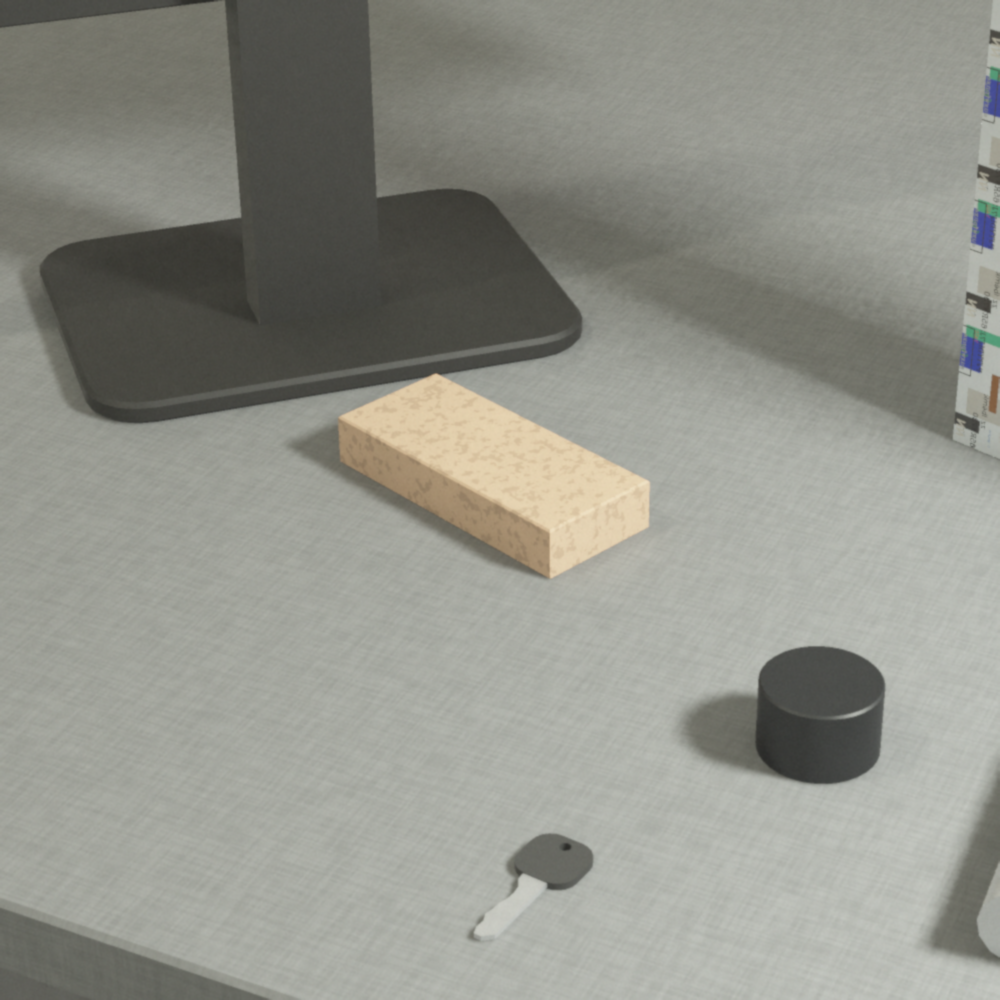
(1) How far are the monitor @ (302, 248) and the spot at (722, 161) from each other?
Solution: 27.6 cm.
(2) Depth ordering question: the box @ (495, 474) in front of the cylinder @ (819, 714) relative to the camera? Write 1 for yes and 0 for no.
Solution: 0
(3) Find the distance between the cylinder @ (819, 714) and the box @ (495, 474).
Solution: 19.6 cm.
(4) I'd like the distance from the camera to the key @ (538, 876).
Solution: 77.2 cm.
